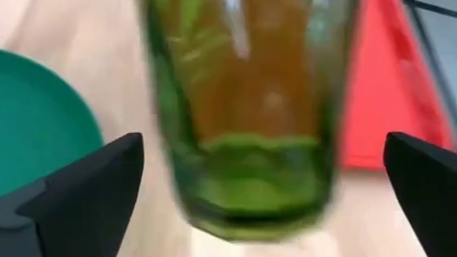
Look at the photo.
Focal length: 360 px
Sideways move to line up with the red tray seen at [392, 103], please.
Probably 0.197 m right.
How far to go forward till I'm level with the red tray?
0.319 m from the fingertips.
